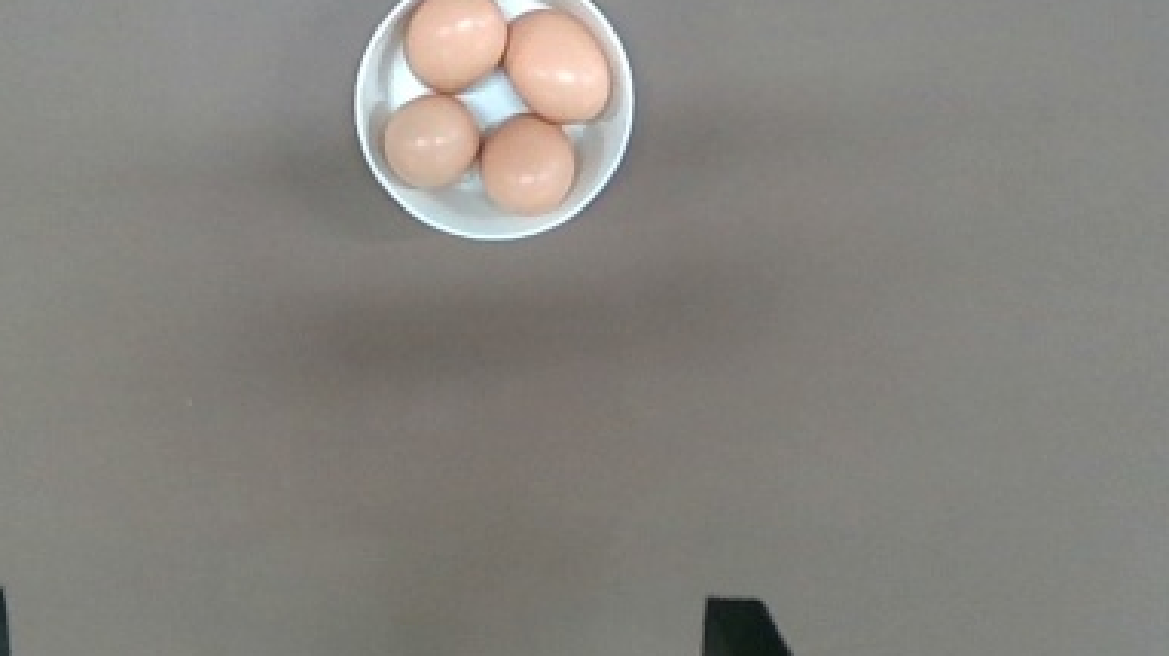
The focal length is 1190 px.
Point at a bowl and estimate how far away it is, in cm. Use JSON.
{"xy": [459, 209], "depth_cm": 52.3}
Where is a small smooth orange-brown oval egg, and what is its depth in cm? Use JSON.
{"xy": [453, 41], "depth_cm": 49.8}
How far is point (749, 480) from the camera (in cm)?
59.9
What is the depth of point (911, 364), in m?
0.586
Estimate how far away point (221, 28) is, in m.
0.546
